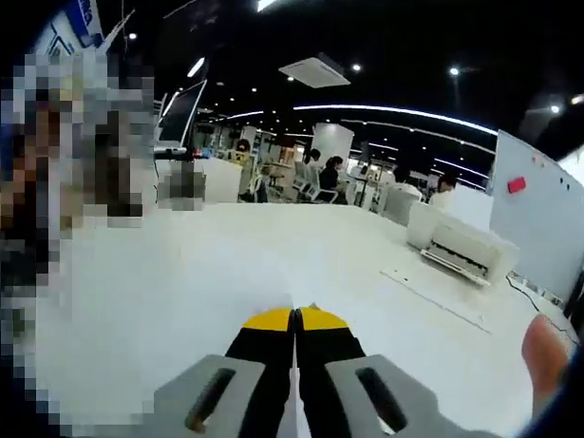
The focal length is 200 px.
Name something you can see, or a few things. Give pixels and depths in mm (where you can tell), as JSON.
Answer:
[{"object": "white printer", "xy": [459, 243], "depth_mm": 459}, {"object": "white table", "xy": [179, 301], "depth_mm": 187}, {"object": "whiteboard", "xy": [545, 216]}]

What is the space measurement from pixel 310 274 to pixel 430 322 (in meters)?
0.21

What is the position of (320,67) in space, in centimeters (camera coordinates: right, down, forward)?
(43.5, -235.5, 243.8)

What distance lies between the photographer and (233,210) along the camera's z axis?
21.45 inches

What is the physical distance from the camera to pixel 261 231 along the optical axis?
44.6 cm

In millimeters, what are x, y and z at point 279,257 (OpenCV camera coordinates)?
(-22, 69, 349)

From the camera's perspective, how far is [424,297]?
11.26 inches

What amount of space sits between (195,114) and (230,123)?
502.0 centimetres

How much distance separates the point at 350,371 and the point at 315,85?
13.396ft

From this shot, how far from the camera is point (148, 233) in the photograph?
30.5 cm

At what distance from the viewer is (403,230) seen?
0.77 m

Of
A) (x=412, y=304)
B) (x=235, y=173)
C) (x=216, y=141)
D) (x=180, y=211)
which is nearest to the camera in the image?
(x=412, y=304)

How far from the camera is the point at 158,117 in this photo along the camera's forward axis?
3.28 metres

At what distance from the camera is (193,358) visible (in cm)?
12.6

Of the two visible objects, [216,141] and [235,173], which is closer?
[235,173]

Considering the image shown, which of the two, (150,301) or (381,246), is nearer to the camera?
(150,301)

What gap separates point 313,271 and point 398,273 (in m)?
0.20

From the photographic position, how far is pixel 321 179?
3090 mm
